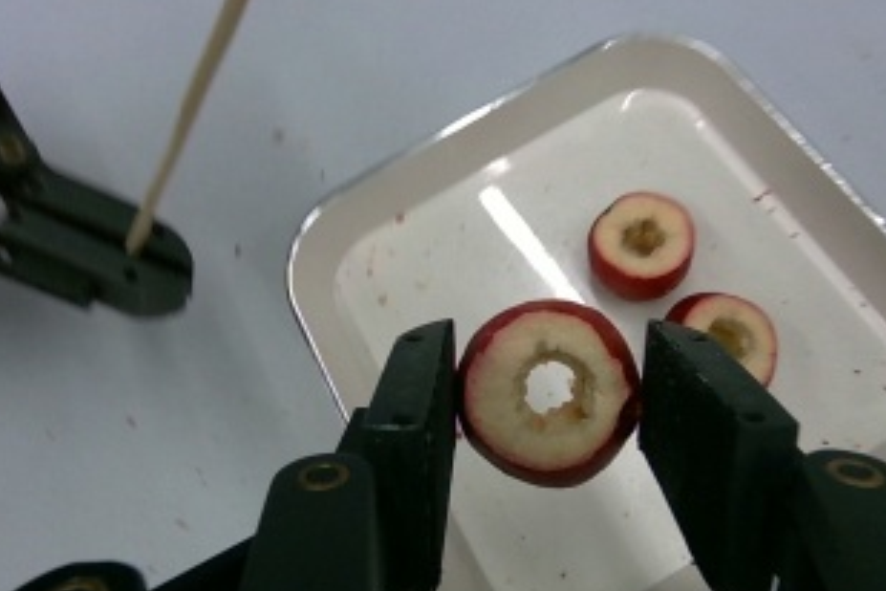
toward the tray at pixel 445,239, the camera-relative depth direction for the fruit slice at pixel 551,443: farther
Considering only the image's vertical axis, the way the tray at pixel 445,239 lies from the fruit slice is up.
